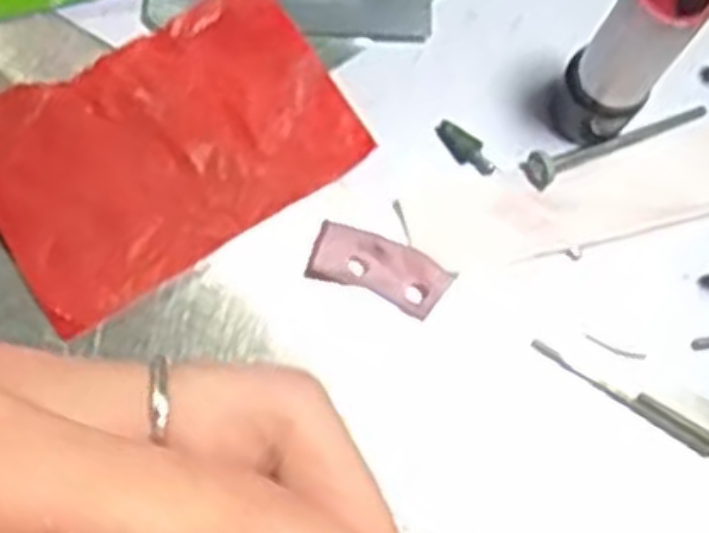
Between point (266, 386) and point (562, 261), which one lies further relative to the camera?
point (562, 261)

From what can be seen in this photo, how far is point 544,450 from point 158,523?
11.5cm

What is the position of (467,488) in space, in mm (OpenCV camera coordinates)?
(24, 48, 242)

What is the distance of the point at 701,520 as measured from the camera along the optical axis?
0.793 feet

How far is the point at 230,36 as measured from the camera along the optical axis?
25.8 centimetres

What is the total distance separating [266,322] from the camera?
246 mm

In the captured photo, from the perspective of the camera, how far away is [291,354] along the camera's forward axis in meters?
0.246

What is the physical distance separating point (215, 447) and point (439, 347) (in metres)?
0.083

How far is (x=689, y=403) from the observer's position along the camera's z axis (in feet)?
0.815

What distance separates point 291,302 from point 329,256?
0.013 metres

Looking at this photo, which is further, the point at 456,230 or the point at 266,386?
the point at 456,230

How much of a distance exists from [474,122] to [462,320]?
48 millimetres

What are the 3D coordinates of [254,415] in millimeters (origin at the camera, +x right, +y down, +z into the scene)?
(-16, 24, 180)

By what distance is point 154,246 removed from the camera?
24.7 cm

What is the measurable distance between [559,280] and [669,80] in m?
0.058

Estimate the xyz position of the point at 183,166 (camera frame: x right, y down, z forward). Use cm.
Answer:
(-3.9, -2.3, 25.2)

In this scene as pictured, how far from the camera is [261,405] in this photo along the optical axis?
18.1 cm

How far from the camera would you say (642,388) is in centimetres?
24.9

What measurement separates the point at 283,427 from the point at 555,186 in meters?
0.106

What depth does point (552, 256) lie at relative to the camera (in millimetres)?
254
